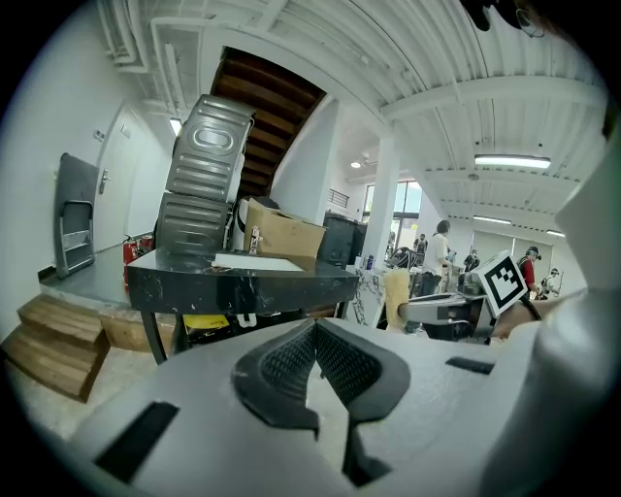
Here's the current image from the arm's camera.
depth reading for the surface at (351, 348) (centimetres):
7.0
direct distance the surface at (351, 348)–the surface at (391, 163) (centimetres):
224.2
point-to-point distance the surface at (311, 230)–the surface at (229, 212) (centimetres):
69.3
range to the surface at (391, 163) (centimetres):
166.0
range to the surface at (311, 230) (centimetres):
114.2
